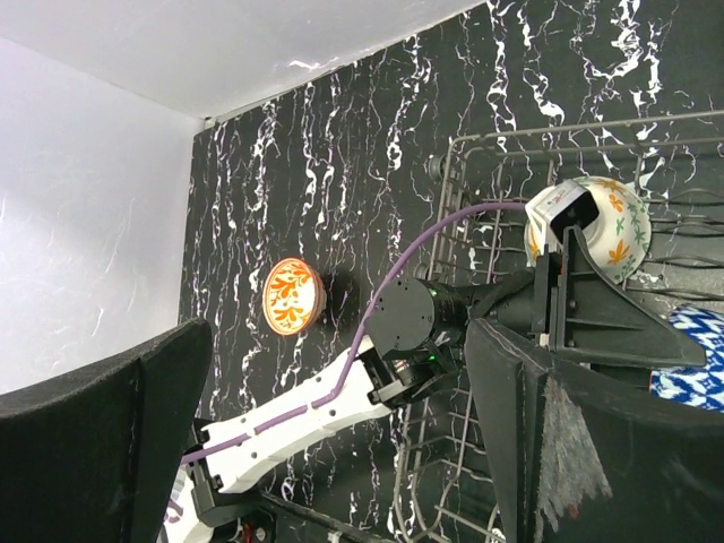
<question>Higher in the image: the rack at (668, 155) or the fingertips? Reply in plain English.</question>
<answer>The rack at (668, 155) is higher in the image.</answer>
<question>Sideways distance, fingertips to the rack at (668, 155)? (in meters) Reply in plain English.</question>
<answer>Maybe 0.309 metres to the right.</answer>
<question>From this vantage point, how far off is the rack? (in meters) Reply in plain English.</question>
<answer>Around 0.427 metres.</answer>
